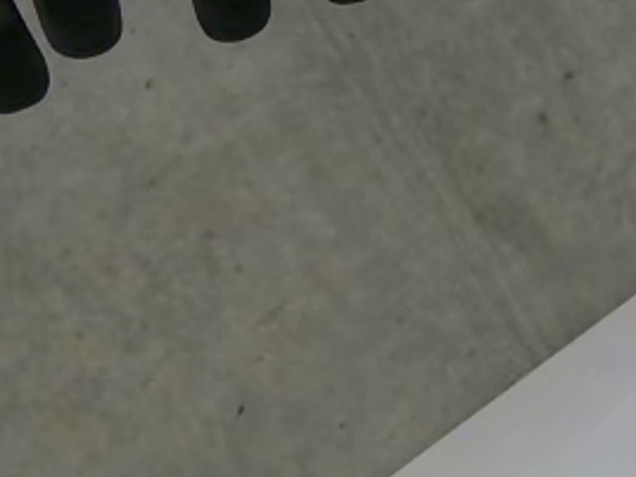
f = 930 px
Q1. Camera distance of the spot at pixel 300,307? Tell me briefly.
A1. Looks like 65.6 cm.

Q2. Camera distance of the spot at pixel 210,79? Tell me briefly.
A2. Looks like 66.3 cm.

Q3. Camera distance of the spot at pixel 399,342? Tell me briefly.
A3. Looks like 66.6 cm.

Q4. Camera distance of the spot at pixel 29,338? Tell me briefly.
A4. Looks like 61.9 cm.

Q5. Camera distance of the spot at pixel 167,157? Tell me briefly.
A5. Looks like 65.1 cm.

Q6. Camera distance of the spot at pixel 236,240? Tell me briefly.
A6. Looks like 65.2 cm.

